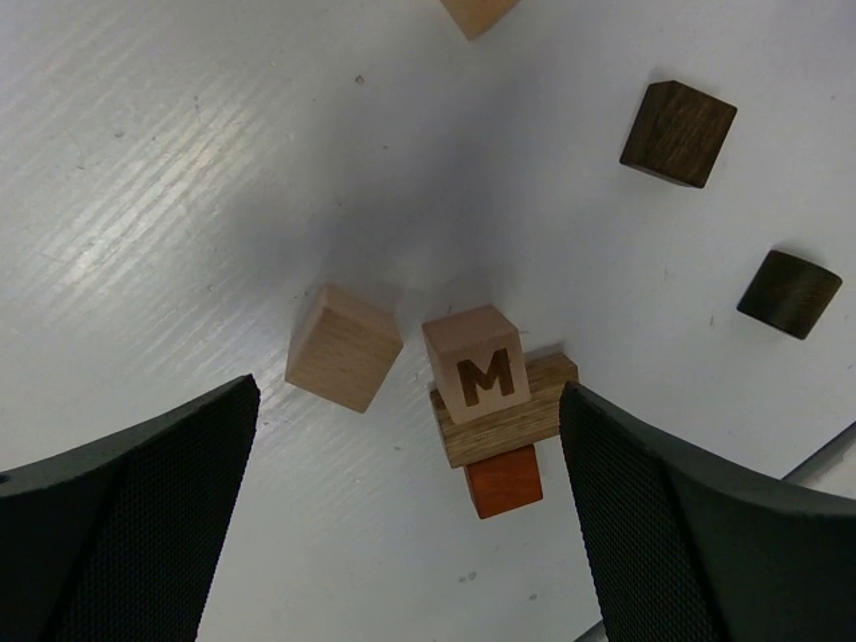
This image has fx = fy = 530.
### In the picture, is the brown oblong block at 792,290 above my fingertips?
Yes.

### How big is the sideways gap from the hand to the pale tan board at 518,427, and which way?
Right 43 millimetres.

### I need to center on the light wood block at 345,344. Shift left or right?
Left.

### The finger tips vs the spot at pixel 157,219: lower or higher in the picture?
Lower.

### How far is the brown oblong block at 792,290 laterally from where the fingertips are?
Right 161 millimetres.

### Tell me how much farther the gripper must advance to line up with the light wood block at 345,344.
24 millimetres.

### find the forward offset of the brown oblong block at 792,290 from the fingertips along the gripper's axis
72 millimetres.

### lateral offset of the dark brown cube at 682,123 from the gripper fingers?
Right 96 millimetres.

